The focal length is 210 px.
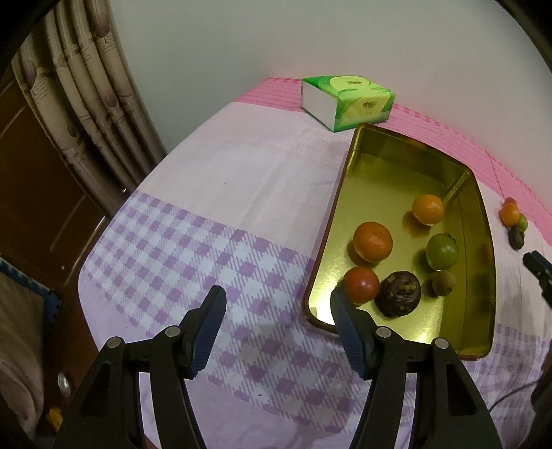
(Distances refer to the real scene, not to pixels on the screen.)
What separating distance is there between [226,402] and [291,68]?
593mm

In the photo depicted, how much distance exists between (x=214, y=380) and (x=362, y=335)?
13.2cm

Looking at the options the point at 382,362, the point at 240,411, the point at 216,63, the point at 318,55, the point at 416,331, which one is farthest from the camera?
the point at 216,63

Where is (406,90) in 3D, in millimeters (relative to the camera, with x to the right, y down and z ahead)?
(274, -300, 310)

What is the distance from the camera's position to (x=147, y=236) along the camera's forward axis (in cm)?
21.0

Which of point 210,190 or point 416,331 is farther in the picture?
point 210,190

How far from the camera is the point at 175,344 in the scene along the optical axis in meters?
0.068

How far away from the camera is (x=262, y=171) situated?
24.6 cm

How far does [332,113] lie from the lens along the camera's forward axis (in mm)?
267

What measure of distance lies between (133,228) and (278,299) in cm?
19.1

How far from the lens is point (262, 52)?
1.239ft

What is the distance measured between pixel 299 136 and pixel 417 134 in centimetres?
22.2

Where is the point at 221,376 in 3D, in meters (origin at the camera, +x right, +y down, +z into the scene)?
(-0.045, 0.115, 0.139)

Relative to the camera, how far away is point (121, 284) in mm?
180

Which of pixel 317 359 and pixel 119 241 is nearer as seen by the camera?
pixel 317 359

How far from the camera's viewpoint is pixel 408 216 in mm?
205

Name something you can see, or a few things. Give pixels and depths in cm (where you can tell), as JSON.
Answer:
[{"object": "purple checked tablecloth", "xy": [193, 248], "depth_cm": 19.9}, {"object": "gold tray", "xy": [477, 317]}, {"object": "red tomato", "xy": [361, 285], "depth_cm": 14.8}, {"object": "dark wrinkly fruit", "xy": [398, 293], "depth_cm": 14.4}, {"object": "green tomato", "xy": [441, 251], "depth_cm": 15.4}]

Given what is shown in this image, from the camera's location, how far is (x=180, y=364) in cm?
6.0
